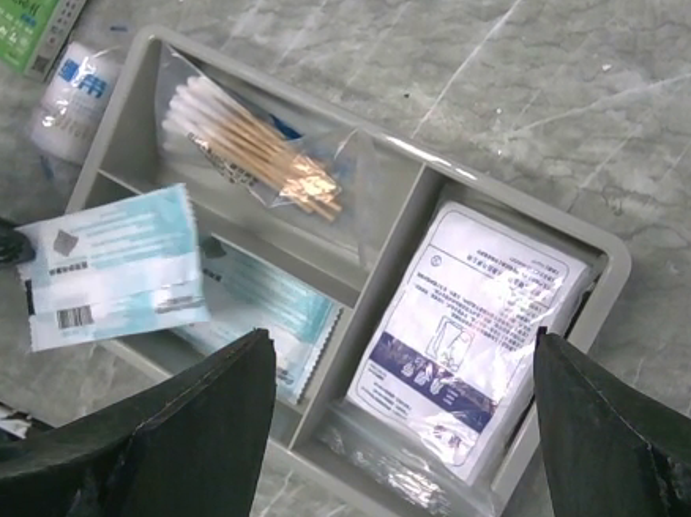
If the gripper moves 10 centimetres in the direction it points, is it still short of the grey divided tray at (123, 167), or not? Write 1 for yes and 0 for no. 1
If the gripper moves 40 centimetres in the direction it points, is it still short of the green packet, or not? Write 1 for yes and 0 for no. 0
From the wrist camera, does the green packet show up left or right of the gripper? left
For alignment with the grey divided tray, what lateral step should the arm take (centimetres)? Round it. left 14 centimetres
